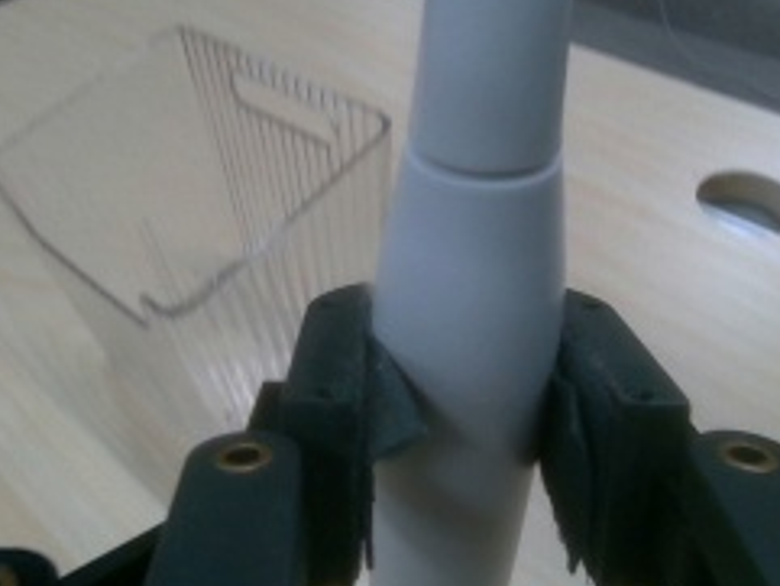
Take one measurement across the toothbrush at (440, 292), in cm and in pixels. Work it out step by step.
Actual size ≈ 2.3 cm
Opposite edges: (373, 290), (561, 297)
Apparent size = √((561 - 373)² + (297 - 290)²) = 188 px
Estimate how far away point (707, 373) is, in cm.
28.4
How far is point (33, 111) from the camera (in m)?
0.436
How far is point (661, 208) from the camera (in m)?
0.350
